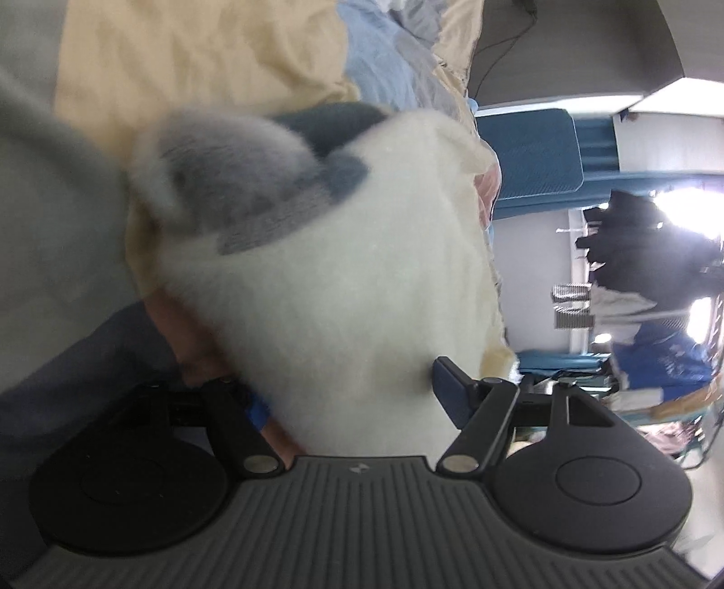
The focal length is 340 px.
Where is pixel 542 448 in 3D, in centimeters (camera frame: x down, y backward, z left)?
(3.6, -6.0, -3.9)

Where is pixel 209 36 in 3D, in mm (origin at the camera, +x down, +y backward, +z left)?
(-113, -112, 71)

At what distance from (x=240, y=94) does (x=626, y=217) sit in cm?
173.2

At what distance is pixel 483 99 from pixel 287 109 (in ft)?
4.25

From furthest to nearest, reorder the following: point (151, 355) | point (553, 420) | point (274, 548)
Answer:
point (151, 355) → point (553, 420) → point (274, 548)

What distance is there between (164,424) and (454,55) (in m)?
0.68

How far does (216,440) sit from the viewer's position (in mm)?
72

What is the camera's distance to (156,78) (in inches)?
3.55

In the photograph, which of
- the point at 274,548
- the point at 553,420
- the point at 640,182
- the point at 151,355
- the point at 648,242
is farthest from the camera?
the point at 640,182

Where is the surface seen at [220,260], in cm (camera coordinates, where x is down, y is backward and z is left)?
(-0.6, -8.4, 3.8)

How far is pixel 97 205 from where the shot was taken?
72 millimetres

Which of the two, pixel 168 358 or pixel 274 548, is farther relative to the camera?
pixel 168 358

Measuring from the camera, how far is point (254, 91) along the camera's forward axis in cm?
14.2

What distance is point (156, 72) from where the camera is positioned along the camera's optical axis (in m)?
0.09

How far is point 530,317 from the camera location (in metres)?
2.28

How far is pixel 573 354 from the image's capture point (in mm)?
2115

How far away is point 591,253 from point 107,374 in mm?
1596

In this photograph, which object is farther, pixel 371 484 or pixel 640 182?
pixel 640 182

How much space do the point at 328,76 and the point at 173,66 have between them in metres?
0.13

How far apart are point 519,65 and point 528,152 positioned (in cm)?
36.7

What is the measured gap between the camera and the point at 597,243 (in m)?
1.17

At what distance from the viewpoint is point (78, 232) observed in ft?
0.22

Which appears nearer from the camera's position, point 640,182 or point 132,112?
point 132,112
